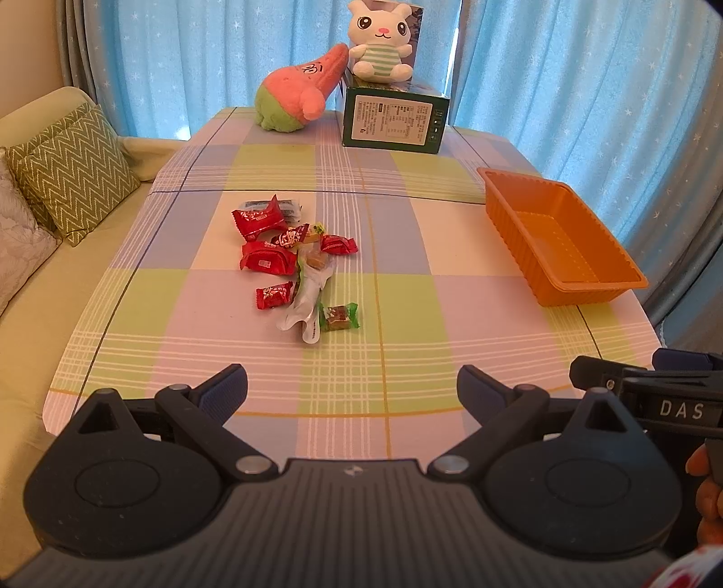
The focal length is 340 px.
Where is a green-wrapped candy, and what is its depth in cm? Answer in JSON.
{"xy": [339, 316], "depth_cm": 33.1}
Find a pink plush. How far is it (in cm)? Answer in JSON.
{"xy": [298, 97], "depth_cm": 59.0}
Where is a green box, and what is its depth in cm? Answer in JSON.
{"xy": [393, 120], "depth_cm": 59.6}
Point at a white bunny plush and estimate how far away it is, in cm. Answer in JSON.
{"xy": [382, 43], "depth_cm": 51.3}
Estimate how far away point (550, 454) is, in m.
0.056
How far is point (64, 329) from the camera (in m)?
0.621
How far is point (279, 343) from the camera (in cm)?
31.9
